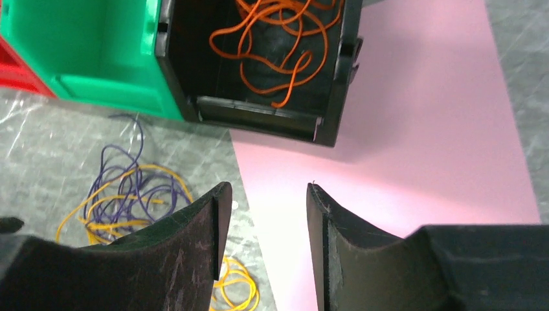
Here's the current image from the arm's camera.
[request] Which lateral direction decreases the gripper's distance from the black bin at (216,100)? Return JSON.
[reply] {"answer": "left"}
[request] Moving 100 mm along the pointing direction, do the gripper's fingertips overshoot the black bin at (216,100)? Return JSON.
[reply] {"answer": true}
